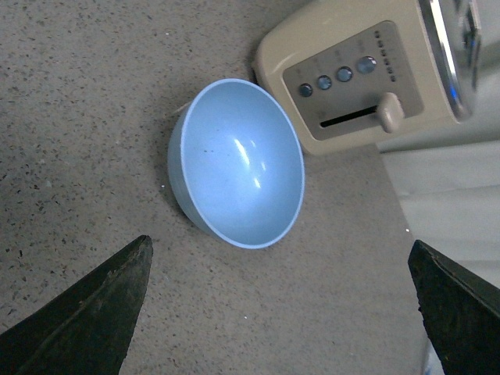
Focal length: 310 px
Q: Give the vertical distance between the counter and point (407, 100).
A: 5.6 in
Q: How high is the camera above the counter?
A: 8.7 in
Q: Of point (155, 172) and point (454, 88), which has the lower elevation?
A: point (155, 172)
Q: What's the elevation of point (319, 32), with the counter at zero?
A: 3.7 in
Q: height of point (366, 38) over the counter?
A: 5.1 in
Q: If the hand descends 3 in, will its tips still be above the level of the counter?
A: yes
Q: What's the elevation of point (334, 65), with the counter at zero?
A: 3.9 in
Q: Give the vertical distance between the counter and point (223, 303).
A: 0.0 in
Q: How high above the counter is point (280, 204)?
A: 1.5 in
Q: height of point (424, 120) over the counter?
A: 5.9 in
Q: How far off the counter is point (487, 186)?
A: 5.7 in
